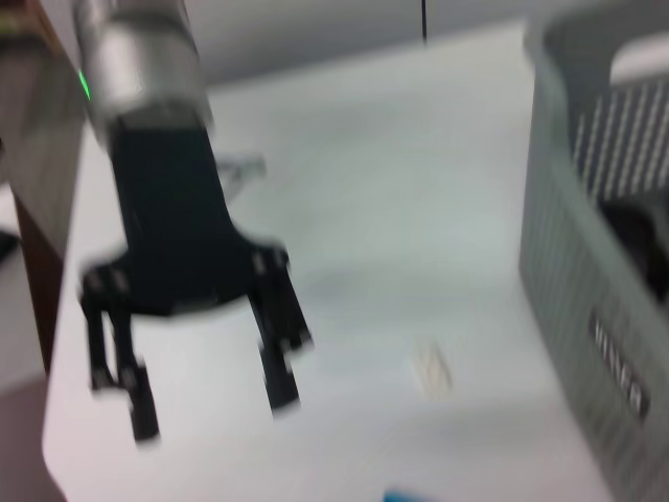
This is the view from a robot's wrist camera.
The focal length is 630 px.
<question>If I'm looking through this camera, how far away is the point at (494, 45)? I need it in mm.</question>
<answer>650</answer>
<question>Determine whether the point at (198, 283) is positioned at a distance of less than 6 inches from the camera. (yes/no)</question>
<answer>No.</answer>
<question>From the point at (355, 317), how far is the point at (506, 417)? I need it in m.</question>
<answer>0.123</answer>
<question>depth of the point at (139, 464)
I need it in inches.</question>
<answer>15.8</answer>
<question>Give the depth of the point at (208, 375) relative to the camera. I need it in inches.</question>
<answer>17.2</answer>
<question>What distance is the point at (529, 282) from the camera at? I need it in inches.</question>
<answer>16.6</answer>
